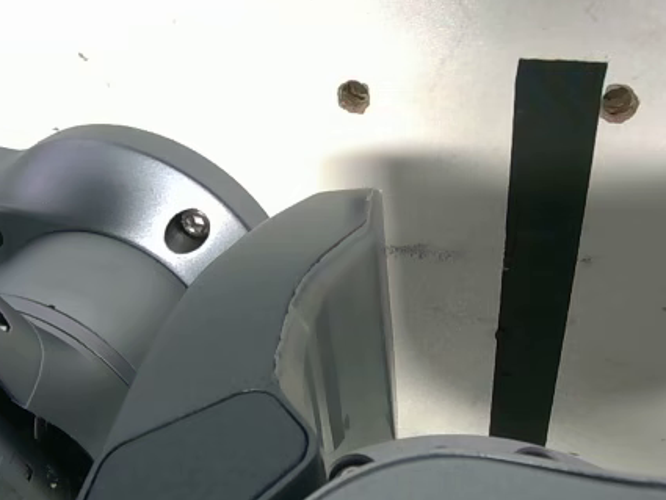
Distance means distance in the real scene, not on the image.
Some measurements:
Input: Straight-line distance, pixel 43,492 to pixel 289,464?
Output: Approximately 0.095 metres
Input: what is distance of pixel 43,492 to the camera
Output: Approximately 0.135 metres
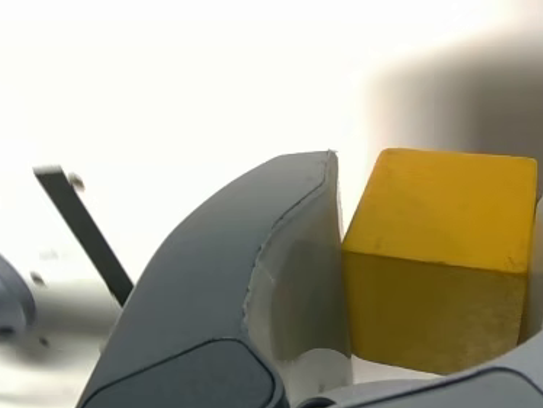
Input: Straight-line distance, pixel 37,64 to pixel 35,32?
Output: Approximately 0.016 metres
Input: what is distance of pixel 177,163 to the camera
Output: Approximately 0.277 metres
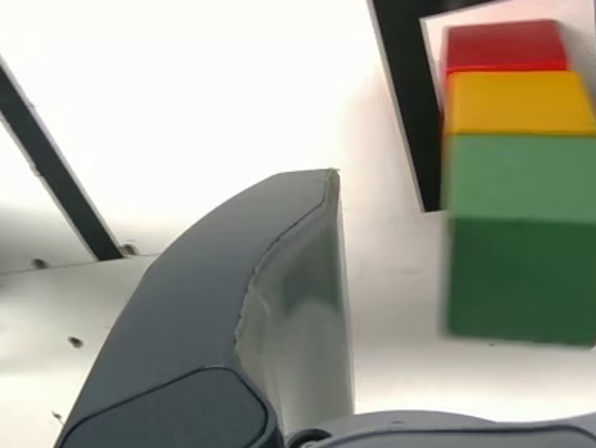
Input: Straight-line distance, pixel 333,85 to pixel 71,100?
Output: Approximately 0.126 metres
Input: what is distance of pixel 51,349 to the camera
Output: Approximately 0.412 metres
